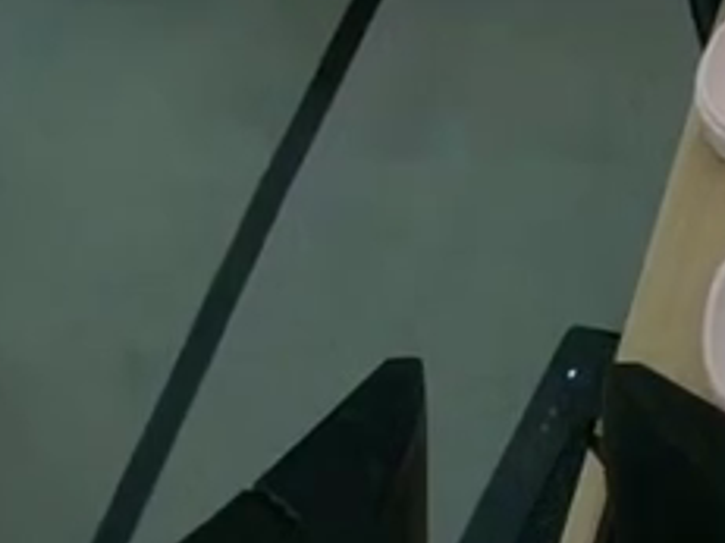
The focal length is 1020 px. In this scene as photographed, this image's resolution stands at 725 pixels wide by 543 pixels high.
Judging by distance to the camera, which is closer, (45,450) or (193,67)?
(45,450)

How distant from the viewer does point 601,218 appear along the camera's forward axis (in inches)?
60.96

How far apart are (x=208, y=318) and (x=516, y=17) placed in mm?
776

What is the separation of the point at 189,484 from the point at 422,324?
1.460ft

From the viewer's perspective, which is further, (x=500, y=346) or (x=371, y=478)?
(x=500, y=346)

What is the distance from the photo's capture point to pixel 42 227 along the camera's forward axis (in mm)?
2094

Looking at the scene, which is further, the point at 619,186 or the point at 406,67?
the point at 406,67

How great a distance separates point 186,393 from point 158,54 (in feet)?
2.808

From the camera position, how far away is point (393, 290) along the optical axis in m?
1.649

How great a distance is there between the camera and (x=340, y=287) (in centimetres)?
170.0

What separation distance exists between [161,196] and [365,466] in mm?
1961

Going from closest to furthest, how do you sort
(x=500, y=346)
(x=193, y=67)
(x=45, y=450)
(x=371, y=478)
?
(x=371, y=478)
(x=500, y=346)
(x=45, y=450)
(x=193, y=67)

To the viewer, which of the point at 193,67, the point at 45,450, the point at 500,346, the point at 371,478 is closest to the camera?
the point at 371,478

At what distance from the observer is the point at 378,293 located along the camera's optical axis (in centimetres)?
166.2

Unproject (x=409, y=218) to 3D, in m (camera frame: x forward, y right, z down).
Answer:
(1.711, 0.081, -0.090)

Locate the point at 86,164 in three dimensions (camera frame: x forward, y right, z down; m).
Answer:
(2.135, -0.569, -0.222)

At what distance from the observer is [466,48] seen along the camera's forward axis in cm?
185.0

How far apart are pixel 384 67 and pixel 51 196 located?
74.8cm

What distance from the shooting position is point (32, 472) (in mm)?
1773

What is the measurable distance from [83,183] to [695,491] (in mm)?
2128

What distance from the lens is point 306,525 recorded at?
0.228 feet

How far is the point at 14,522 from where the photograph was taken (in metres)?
1.737

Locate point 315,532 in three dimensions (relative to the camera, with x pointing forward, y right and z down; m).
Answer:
(0.069, -0.003, 0.017)
